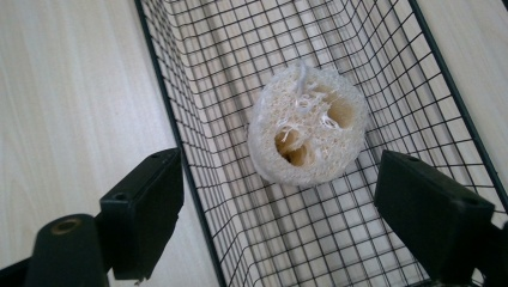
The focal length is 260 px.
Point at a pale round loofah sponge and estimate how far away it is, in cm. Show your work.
Pixel: (308, 130)
Edges: (296, 184), (319, 70)
Size in pixels = √((319 - 296)² + (184 - 70)²) = 116 px
Real size ≈ 5.9 cm
Distance = focal length × real size / size in pixels = 260 × 5.9 / 116 = 13.2 cm
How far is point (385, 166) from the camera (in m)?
0.093
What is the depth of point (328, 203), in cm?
20.6
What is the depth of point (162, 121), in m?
0.223
